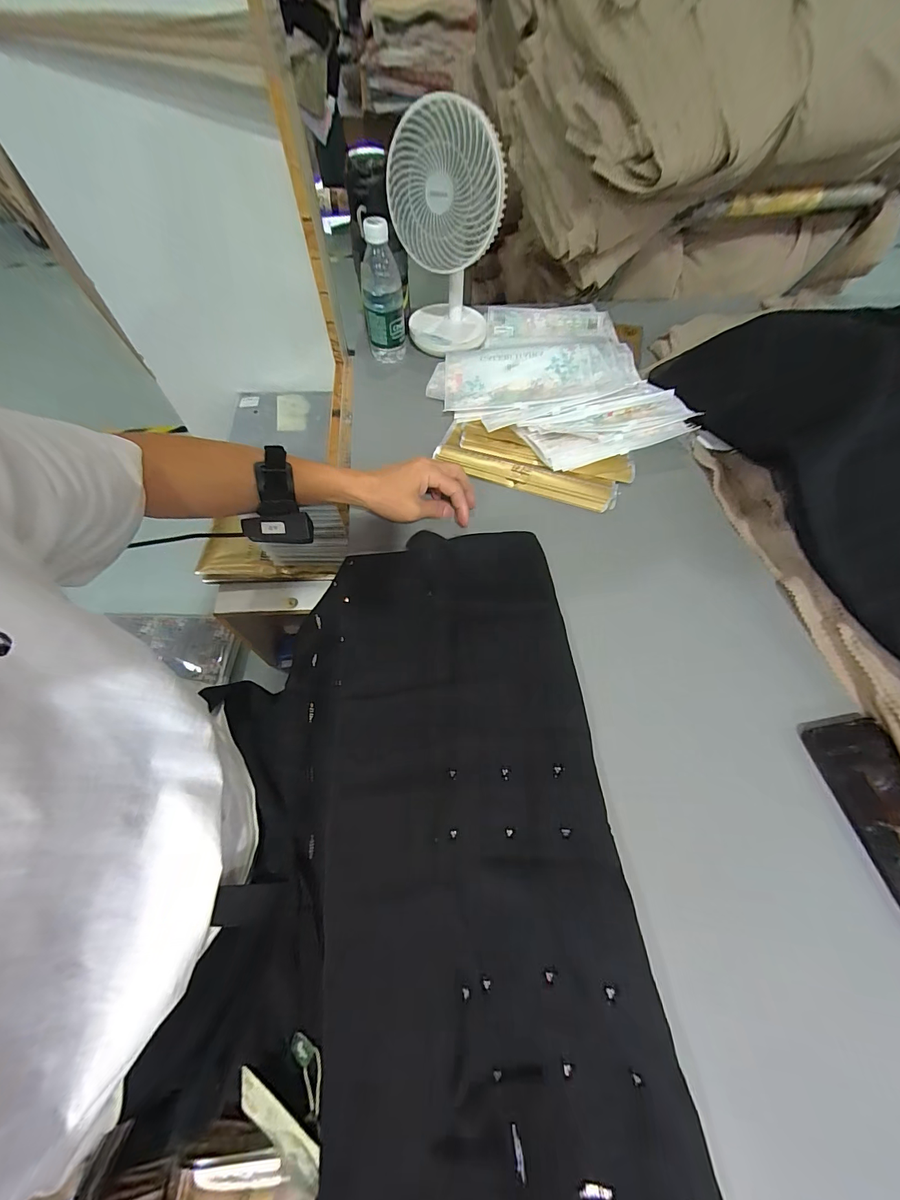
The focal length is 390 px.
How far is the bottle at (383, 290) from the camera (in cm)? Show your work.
Endpoints: (371, 216), (391, 362)
True span ≈ 22.9 cm
Apparent span = √((391 - 371)² + (362 - 216)²) = 147 px
Depth = focal length × true span / apparent span = 390 × 22.9 / 147 = 60.8 cm
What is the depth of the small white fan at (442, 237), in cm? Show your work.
Endpoints: (445, 91), (445, 355)
True span ≈ 38.5 cm
Apparent span = 355 - 91 = 264 px
Depth = focal length × true span / apparent span = 390 × 38.5 / 264 = 56.9 cm
